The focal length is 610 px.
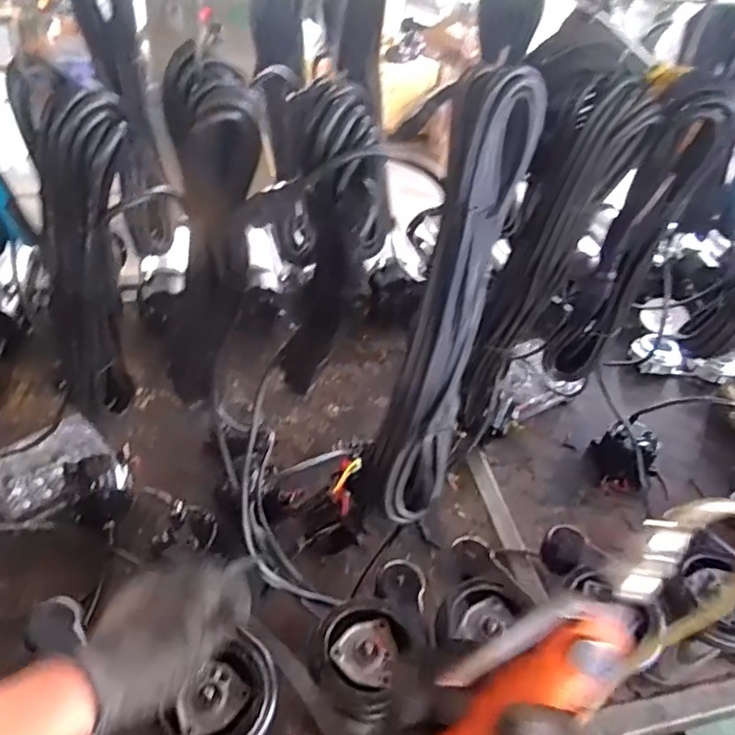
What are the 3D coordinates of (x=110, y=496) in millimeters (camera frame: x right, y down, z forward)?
(-359, 180, 857)

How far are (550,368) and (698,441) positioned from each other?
0.655 metres

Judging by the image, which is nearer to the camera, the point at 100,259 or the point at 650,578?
the point at 650,578

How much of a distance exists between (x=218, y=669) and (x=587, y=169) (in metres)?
0.578

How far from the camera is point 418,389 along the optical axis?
1.517 feet

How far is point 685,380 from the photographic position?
129.2cm

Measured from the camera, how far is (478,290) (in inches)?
17.94

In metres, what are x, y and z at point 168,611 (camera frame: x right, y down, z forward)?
(-0.156, 0.191, 0.479)

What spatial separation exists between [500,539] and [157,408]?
609 millimetres

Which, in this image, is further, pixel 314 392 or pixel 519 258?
pixel 314 392

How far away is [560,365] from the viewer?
0.712 m

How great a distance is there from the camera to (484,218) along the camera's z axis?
440 mm

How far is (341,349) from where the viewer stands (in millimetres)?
1144

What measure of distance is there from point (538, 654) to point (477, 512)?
678 mm

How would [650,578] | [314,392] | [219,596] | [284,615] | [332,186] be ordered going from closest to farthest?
1. [650,578]
2. [332,186]
3. [219,596]
4. [284,615]
5. [314,392]

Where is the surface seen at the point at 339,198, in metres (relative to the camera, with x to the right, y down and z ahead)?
(-0.021, -0.123, 0.447)

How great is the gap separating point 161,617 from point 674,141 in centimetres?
56.5

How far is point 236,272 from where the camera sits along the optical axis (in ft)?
1.756

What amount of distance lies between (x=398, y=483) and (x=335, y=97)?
0.287 metres

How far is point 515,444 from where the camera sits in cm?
109.0

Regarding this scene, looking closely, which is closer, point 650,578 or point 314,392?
point 650,578

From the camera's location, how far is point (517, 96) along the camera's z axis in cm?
42.6

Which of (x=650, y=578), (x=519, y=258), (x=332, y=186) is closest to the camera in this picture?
(x=650, y=578)
